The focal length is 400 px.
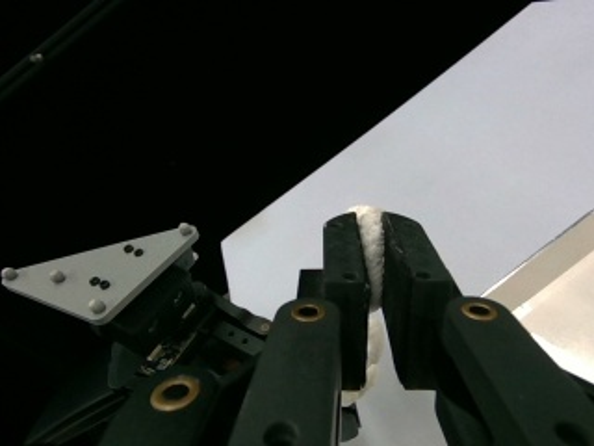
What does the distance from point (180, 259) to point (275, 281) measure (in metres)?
0.187

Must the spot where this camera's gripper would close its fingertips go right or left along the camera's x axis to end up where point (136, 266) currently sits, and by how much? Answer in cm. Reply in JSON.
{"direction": "left", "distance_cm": 9.3}

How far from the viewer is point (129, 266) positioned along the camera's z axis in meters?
0.196

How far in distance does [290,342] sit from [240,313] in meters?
0.172

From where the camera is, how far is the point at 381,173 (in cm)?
41.9

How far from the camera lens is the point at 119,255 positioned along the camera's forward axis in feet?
0.658

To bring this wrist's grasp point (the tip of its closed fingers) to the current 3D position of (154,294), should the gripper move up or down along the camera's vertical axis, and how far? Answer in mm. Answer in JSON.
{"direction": "down", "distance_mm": 29}

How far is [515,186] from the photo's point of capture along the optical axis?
0.281 metres

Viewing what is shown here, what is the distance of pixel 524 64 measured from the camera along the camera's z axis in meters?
0.397

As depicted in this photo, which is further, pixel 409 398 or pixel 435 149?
pixel 435 149

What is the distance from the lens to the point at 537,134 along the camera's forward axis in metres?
0.306

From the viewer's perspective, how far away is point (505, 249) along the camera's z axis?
247 mm

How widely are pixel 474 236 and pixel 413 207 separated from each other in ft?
0.250

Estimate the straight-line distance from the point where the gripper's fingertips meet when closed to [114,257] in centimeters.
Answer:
13.9

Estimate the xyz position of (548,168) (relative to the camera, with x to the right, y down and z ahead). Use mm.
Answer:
(180, -39, 272)

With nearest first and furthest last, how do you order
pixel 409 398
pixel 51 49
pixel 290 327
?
pixel 290 327 → pixel 409 398 → pixel 51 49

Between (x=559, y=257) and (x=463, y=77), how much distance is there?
1.076 ft

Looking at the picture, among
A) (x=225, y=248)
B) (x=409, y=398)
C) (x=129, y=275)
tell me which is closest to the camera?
(x=129, y=275)

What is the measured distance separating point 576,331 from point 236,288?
0.319 meters

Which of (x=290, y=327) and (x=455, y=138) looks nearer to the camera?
(x=290, y=327)

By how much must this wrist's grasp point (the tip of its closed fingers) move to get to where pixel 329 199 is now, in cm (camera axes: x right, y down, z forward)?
(1.8, -3.2, 33.7)

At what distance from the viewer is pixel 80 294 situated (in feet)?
0.618

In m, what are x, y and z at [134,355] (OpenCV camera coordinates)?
(-0.082, 0.067, 0.212)

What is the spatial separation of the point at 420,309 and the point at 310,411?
34 mm

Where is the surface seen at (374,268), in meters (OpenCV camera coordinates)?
(0.020, 0.012, 0.104)

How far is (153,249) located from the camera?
20.0cm

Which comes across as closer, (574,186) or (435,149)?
(574,186)
